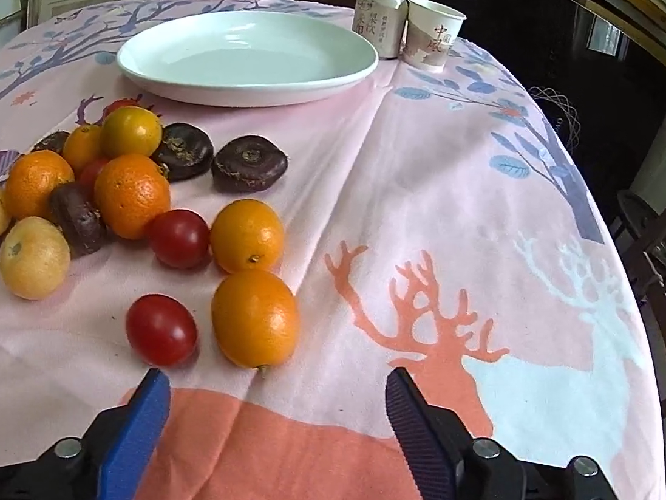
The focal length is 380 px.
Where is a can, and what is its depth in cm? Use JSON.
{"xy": [379, 10], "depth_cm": 34.2}
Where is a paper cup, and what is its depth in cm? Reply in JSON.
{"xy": [433, 23], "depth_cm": 32.8}
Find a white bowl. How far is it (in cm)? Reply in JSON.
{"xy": [224, 59], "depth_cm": 34.6}
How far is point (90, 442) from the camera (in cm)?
7.1
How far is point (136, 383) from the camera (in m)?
0.149
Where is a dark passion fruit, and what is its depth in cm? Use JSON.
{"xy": [248, 163], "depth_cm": 21.4}
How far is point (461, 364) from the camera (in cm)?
16.3
